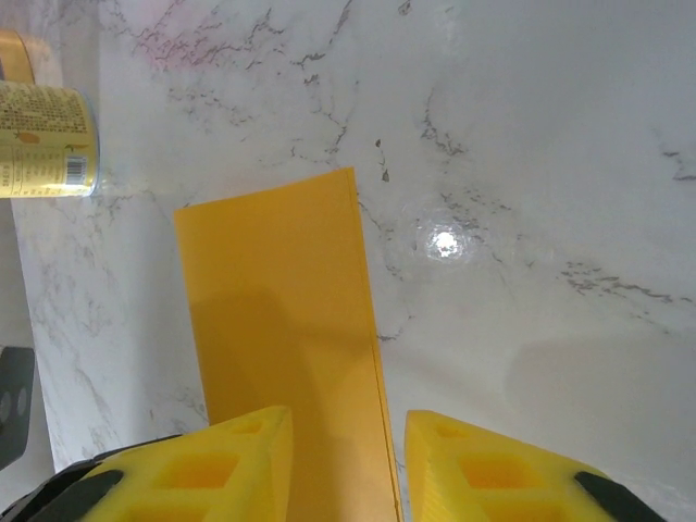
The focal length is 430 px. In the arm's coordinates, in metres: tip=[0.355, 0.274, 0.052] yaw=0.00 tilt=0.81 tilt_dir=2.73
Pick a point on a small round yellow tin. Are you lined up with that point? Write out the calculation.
Small round yellow tin: pixel (44, 141)
Going straight down, the gripper lands at: (445, 378)
Offset right in the picture ≈ -0.262 m
Offset up in the picture ≈ 0.088 m
Picture right, in the arm's axes = (cos(yaw), sin(yaw)) = (cos(0.00), sin(0.00)) = (1.000, 0.000)
Picture up, in the arm's axes = (-sin(yaw), cos(yaw)) = (0.000, 1.000)
Move = offset right × picture right + offset up × picture up = -0.262 × (1.000, 0.000) + 0.088 × (0.000, 1.000) = (-0.262, 0.088) m
Target = tip + move = (0.355, 0.274) + (-0.262, 0.088) = (0.093, 0.362) m
Distance to move = √((-0.262)² + 0.088²) = 0.276 m
Lined up (within 0.02 m)? 0.276 ≥ 0.02, so no
